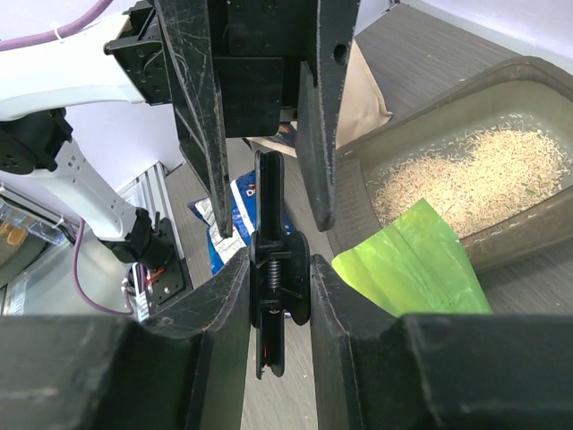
[request] How far off is the black clip at pixel [279, 309] from whoever took this picture? Use millimeters.
[reply] Roughly 139 mm from the viewpoint.
[request] Along the viewing direction, how far away is point [525, 141]? Use millimeters.
[reply] It's about 496 mm away.
